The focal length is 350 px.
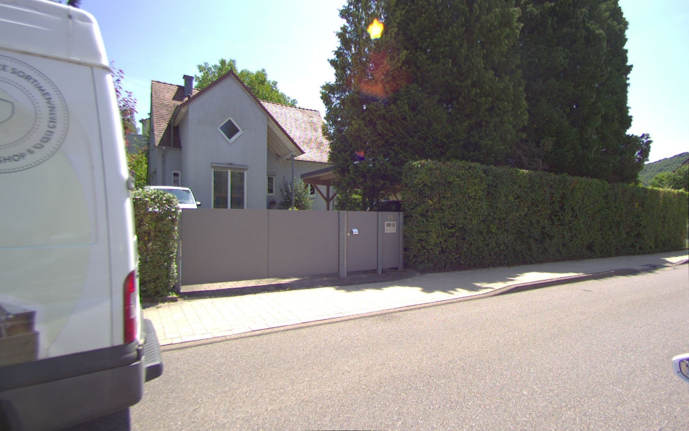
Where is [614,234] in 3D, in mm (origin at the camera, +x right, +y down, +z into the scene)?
(10682, 620, 14098)

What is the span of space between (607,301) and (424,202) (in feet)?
13.6

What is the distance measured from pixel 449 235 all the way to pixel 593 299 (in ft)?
11.1

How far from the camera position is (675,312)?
19.0ft

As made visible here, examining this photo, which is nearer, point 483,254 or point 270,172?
point 483,254

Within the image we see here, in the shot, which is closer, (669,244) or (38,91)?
(38,91)

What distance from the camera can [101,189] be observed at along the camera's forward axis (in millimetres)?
1897

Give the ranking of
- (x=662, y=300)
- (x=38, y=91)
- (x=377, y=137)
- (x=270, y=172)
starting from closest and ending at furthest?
1. (x=38, y=91)
2. (x=662, y=300)
3. (x=377, y=137)
4. (x=270, y=172)

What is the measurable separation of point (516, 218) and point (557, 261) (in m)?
2.01

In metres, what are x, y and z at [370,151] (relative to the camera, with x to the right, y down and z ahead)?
(0.74, -2.02, 11.06)

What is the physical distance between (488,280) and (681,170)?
4824 centimetres

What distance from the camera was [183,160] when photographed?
6.95ft

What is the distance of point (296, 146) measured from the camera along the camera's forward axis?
19.9 meters

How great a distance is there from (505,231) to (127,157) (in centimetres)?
1021

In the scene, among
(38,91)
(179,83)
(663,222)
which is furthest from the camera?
(663,222)

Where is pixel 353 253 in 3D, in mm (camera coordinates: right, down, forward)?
(152, 803, 8403)

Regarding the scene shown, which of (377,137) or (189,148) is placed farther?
(377,137)

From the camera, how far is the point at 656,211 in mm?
15821

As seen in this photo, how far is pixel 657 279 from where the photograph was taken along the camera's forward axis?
8.79m

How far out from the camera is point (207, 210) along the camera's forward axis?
7.07ft

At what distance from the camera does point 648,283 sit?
8.26 m

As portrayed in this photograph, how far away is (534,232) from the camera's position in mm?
11121

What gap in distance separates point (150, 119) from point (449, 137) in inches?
395
